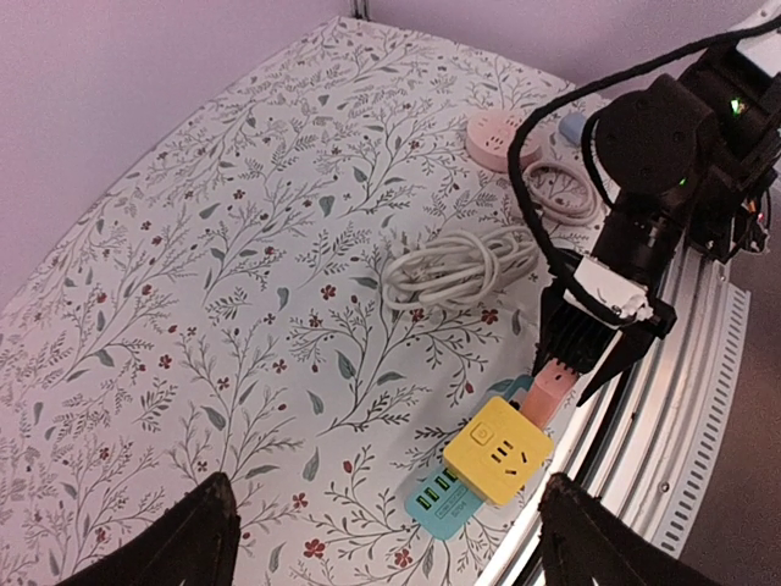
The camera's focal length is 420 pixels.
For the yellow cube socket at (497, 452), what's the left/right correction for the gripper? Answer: 0.07 meters to the right
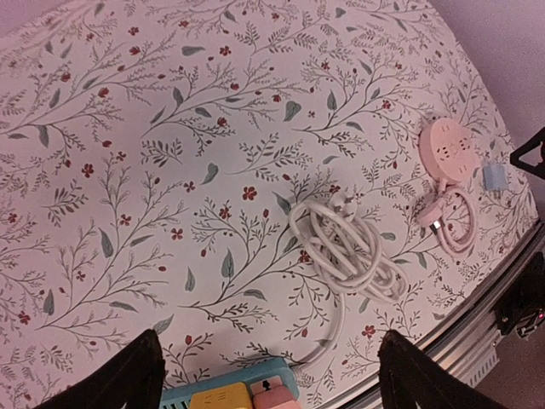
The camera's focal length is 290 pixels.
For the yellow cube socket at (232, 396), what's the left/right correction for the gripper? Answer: 0.04 meters to the left
